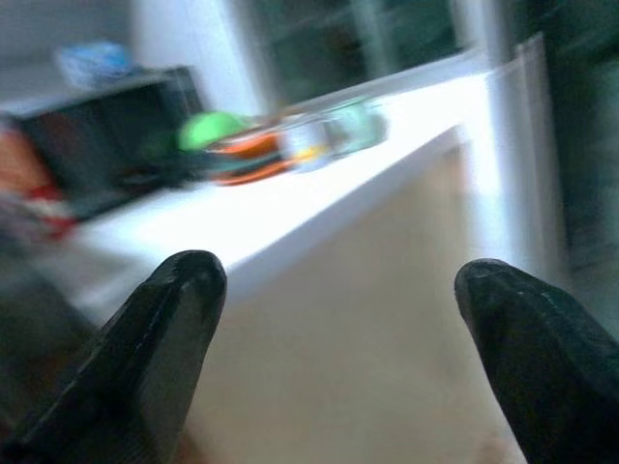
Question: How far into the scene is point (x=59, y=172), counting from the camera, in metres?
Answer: 0.88

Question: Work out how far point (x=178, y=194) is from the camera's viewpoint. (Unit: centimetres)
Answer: 80

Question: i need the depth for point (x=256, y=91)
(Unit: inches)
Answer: 38

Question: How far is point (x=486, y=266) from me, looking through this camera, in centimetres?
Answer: 9

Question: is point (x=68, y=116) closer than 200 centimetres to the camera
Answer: yes

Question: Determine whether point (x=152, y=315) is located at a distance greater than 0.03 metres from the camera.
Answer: yes

